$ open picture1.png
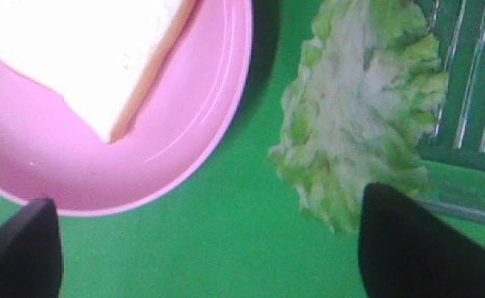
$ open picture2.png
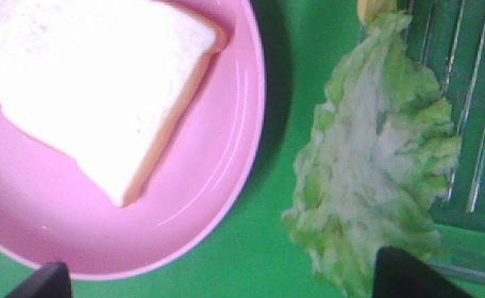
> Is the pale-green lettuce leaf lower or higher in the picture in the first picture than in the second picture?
Higher
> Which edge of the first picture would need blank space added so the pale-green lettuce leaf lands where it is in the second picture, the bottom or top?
Top
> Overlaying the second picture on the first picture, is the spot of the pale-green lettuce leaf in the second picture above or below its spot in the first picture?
Below
